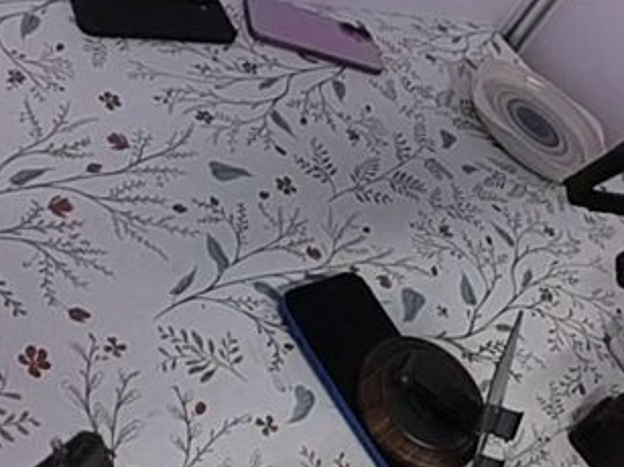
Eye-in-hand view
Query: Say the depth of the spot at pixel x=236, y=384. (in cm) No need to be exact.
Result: approximately 39 cm
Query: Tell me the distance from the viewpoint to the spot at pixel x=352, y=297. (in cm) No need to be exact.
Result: approximately 46 cm
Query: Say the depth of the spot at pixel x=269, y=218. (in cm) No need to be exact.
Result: approximately 48 cm
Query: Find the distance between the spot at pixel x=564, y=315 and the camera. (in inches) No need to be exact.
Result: approximately 22 in
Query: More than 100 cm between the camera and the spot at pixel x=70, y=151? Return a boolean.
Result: false
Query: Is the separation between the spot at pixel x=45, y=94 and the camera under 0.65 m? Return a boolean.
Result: true
